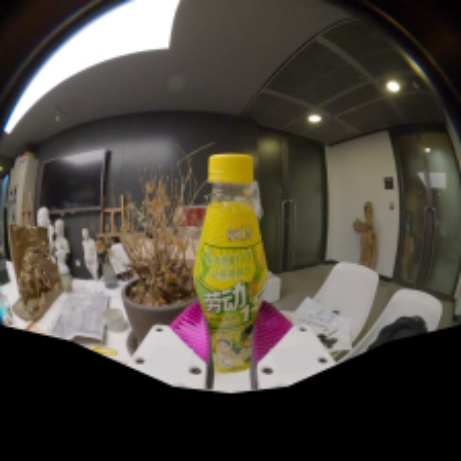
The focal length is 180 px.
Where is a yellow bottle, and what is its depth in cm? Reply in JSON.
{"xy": [231, 268], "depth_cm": 9.6}
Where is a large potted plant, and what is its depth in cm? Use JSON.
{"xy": [159, 245], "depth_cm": 42.3}
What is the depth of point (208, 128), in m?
2.40
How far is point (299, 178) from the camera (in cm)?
315.5
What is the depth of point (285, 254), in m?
3.21
